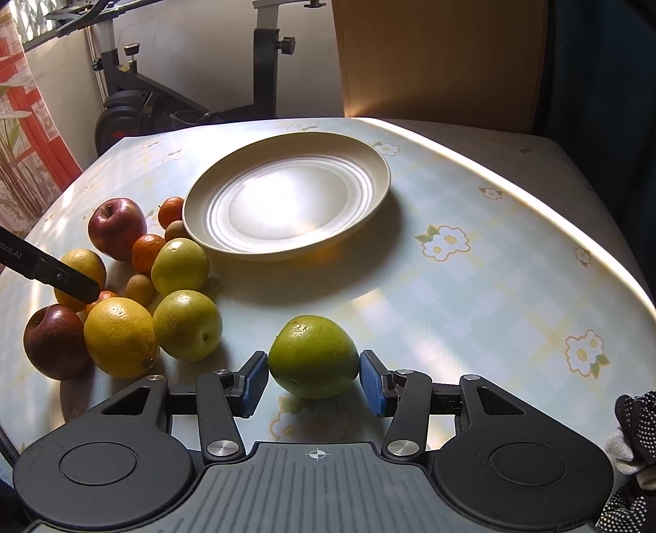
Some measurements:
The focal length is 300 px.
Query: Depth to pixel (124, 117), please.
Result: 80.4 cm
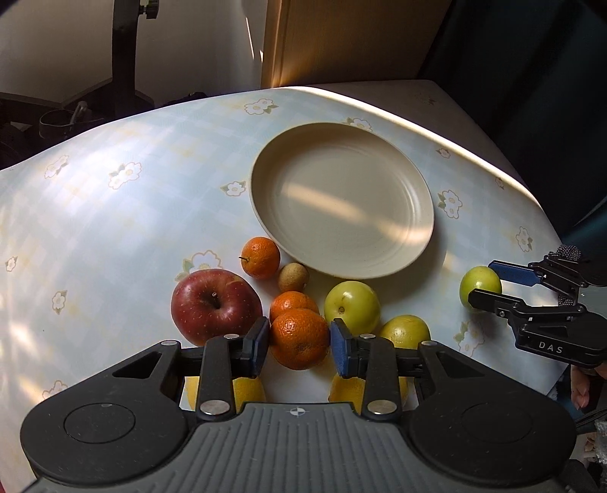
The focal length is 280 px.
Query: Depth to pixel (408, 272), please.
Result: 25.3 cm
